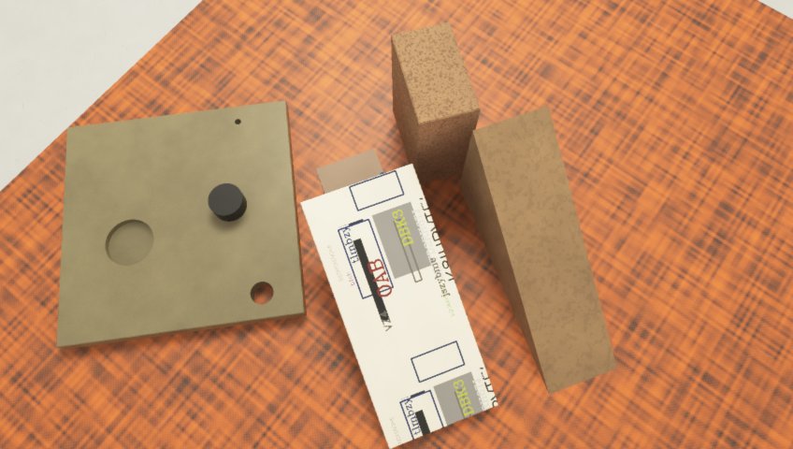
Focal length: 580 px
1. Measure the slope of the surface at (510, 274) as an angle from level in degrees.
89 deg.
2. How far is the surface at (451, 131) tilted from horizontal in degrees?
90 deg.
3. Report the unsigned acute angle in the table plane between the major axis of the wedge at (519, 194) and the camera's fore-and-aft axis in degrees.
19 deg.
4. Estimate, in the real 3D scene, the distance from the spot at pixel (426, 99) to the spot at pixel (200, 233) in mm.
201 millimeters.
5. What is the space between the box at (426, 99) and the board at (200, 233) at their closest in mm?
87 millimeters.
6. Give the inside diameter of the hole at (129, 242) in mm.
37 millimeters.
